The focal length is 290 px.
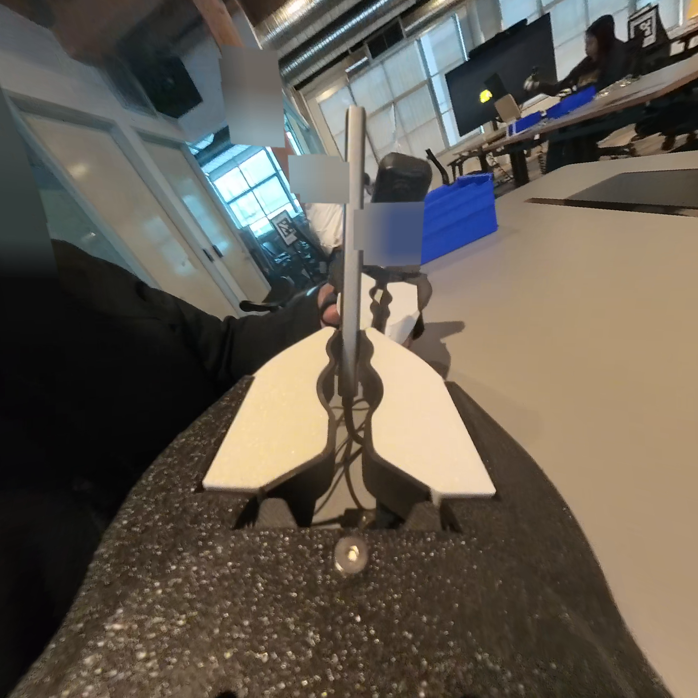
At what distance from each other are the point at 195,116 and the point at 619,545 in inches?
199.07

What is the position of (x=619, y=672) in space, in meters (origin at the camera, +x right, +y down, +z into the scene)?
(0.037, 0.044, 0.040)

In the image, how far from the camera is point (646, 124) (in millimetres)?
1962

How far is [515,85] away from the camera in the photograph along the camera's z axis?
4.581 metres

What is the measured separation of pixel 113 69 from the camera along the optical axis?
289.4 centimetres

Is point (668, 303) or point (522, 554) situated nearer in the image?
point (522, 554)

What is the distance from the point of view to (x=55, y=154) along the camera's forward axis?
2066 millimetres

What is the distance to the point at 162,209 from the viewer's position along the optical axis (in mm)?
2901

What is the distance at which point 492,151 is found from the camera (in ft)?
11.228

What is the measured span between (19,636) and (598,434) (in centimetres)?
37.3

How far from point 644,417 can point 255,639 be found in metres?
0.235

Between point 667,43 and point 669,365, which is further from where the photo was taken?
point 667,43

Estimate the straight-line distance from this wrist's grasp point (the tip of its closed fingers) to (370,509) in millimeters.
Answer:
141

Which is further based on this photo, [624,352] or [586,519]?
[624,352]

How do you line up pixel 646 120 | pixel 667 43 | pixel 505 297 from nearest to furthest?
pixel 505 297 → pixel 646 120 → pixel 667 43

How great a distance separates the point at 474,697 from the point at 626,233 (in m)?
0.485

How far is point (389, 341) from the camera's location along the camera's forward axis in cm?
11.2

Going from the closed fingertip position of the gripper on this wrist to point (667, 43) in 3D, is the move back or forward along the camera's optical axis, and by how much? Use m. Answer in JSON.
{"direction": "forward", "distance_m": 3.086}

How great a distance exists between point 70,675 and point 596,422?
0.244 meters

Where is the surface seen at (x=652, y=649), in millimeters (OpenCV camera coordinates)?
(113, 112, 109)

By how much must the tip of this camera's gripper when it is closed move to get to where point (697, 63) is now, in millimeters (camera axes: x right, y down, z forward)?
(1963, -1597, 1506)

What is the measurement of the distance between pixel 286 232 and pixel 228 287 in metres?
0.966

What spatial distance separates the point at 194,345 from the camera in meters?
0.412

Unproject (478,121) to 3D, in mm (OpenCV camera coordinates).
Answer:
(2153, -3788, 4878)

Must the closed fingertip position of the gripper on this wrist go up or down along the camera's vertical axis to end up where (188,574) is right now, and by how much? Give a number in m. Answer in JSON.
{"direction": "down", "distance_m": 0.046}

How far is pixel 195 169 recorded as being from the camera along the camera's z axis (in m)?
3.738

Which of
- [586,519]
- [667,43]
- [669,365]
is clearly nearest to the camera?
[586,519]
